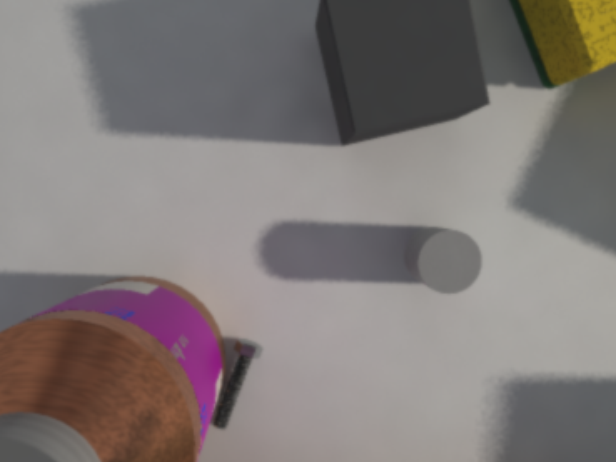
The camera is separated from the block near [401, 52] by 18 centimetres.
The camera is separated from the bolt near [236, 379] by 22 centimetres.
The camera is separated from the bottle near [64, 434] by 12 centimetres.
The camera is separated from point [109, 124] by 22 centimetres.
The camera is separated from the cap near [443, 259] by 20 centimetres.
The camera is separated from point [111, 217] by 22 centimetres.
